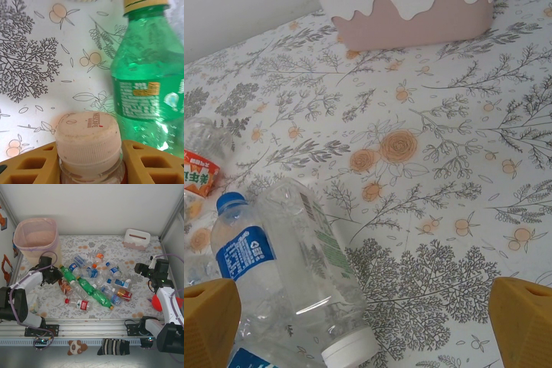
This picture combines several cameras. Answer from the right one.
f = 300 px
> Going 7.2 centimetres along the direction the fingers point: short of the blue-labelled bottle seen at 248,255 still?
yep
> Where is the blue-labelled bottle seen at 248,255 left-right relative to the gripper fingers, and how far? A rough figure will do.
10 centimetres left
